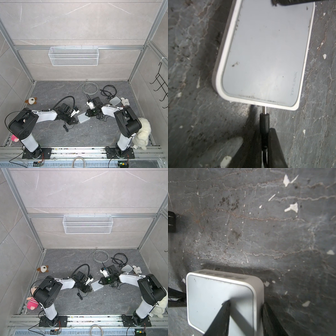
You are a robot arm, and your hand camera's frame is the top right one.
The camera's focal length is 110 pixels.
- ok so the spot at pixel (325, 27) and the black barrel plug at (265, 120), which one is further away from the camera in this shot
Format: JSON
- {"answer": "spot at pixel (325, 27)"}
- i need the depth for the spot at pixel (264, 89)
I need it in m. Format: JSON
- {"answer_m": 0.077}
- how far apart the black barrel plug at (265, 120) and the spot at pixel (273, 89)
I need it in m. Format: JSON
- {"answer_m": 0.024}
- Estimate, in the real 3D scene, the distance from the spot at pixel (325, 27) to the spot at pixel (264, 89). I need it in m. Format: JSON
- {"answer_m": 0.138}
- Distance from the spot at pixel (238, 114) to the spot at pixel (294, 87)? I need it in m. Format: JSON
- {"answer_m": 0.051}
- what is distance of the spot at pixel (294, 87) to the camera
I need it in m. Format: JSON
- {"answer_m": 0.089}
